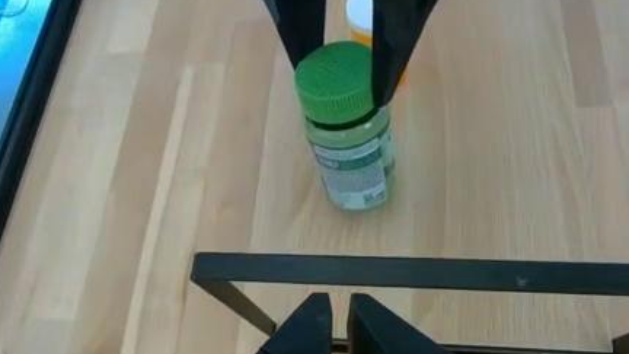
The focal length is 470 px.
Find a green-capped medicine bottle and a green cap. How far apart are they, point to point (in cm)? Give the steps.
Green-capped medicine bottle: pixel (348, 136), depth ≈ 24.9 cm
Green cap: pixel (332, 70), depth ≈ 23.7 cm
Difference in the image plane ≈ 3.2 cm
Depth difference = 24.9 - 23.7 = 1.2 cm
Straight-line distance = √(difference in the image plane² + depth difference²) = √(3.2² + 1.2²) = 3.4 cm
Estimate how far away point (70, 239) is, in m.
0.418
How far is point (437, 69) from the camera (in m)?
0.359
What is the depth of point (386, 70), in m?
0.222
